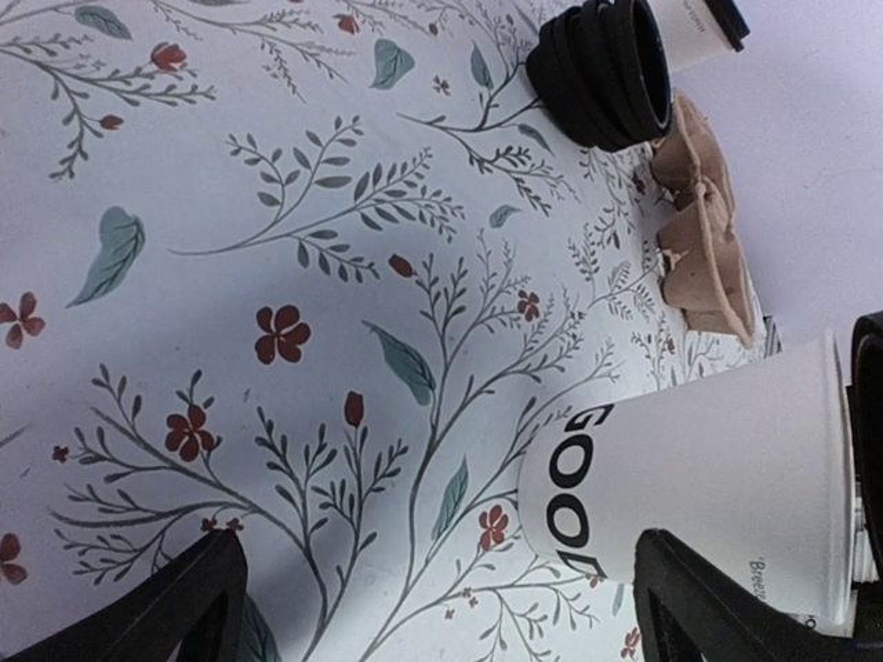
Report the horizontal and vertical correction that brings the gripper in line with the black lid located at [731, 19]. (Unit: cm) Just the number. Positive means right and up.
(+22, +19)

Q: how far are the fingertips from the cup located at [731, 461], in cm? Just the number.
7

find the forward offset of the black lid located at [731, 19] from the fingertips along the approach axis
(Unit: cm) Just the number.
27

